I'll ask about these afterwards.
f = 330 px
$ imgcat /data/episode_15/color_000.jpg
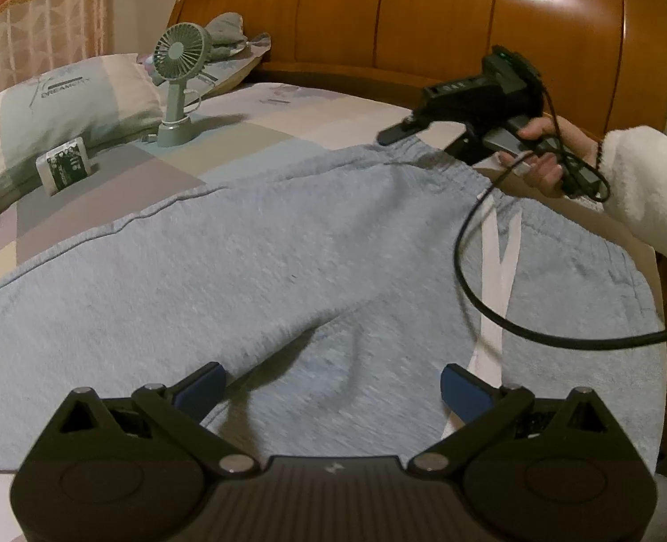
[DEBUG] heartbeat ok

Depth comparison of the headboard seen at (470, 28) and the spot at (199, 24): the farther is the spot at (199, 24).
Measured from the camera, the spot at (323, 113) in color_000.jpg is 56.2 centimetres away.
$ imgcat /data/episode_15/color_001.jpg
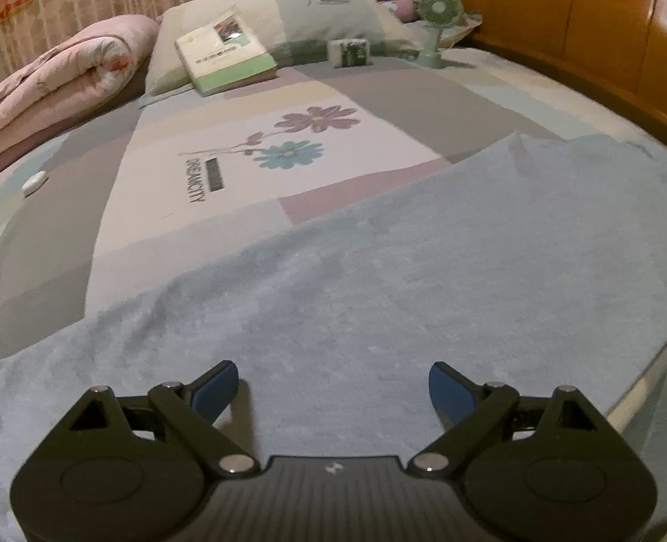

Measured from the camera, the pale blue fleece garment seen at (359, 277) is 20.0 centimetres away.
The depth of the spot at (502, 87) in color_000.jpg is 26.2 centimetres.
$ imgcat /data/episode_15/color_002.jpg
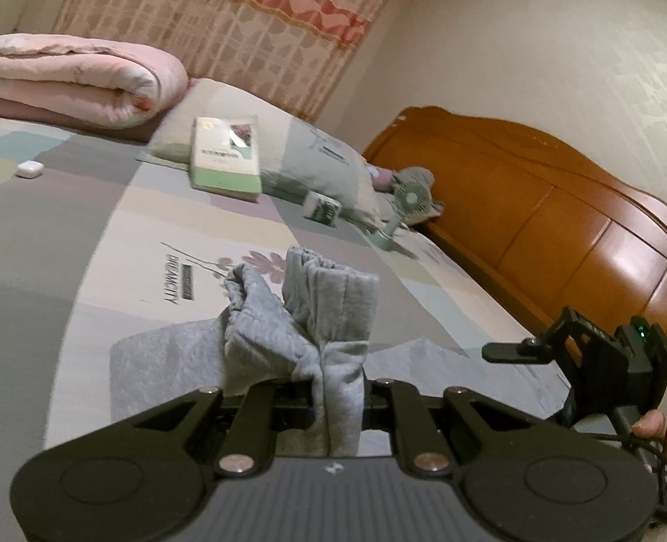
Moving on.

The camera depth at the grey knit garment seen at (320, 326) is 10.6 centimetres.
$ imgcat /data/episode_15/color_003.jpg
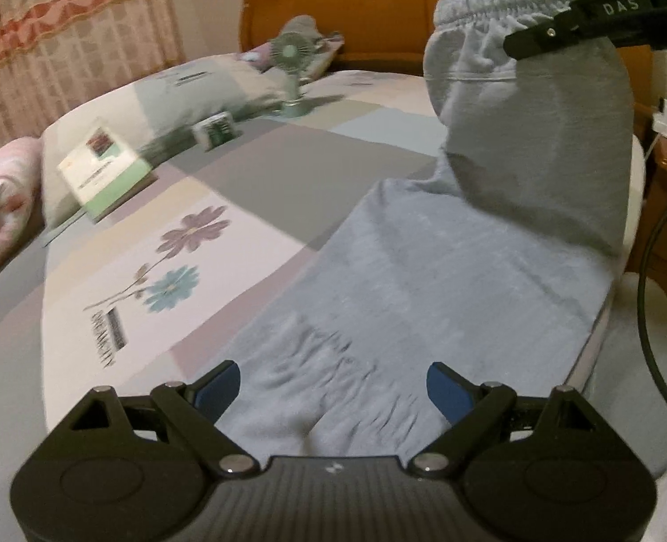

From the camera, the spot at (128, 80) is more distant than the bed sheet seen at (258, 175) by 121.1 centimetres.
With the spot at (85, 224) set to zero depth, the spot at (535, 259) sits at -28.6 centimetres.
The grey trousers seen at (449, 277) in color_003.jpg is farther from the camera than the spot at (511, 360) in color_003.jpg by 6.3 centimetres.
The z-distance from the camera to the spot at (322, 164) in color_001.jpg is 31.5 centimetres.
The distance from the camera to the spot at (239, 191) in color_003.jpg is 46.8 centimetres.
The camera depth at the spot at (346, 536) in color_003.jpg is 4.0 centimetres.
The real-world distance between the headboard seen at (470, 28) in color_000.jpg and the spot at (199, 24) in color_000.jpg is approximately 102.5 centimetres.
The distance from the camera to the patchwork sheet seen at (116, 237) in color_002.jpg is 37.3 centimetres.
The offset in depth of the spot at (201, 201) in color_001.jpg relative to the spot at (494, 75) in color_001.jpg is -33.6 centimetres.
